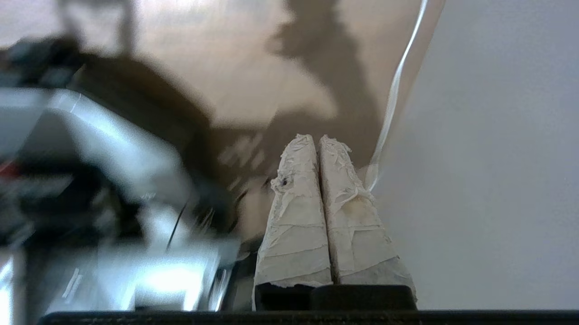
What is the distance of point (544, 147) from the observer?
0.414 metres

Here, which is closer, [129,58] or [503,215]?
[503,215]

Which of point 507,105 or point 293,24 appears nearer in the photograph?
point 507,105

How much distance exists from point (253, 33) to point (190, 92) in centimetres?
19.3

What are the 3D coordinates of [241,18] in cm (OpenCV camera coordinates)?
(-9.6, -28.8, 57.3)

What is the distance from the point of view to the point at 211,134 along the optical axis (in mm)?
716

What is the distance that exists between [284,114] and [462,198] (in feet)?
1.392

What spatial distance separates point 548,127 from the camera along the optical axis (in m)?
0.410

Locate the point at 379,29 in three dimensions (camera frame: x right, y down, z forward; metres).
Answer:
(0.196, -0.292, 0.627)

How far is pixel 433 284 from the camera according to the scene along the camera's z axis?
0.616 metres

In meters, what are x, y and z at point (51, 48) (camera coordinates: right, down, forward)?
(-0.445, -0.214, 0.535)

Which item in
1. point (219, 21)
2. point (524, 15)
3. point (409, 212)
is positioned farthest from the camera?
point (409, 212)

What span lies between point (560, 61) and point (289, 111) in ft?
1.613

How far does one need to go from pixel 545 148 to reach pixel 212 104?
61.9 cm

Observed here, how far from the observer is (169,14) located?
551 mm

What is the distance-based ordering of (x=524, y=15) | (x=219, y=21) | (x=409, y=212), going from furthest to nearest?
(x=409, y=212), (x=219, y=21), (x=524, y=15)

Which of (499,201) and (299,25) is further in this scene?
(299,25)

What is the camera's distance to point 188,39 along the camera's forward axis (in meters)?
0.584

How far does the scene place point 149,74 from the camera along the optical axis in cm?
61.3

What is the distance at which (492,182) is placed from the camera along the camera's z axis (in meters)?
0.493

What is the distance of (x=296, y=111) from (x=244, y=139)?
150 mm

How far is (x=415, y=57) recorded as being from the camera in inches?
26.85

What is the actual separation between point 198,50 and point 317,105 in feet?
0.973
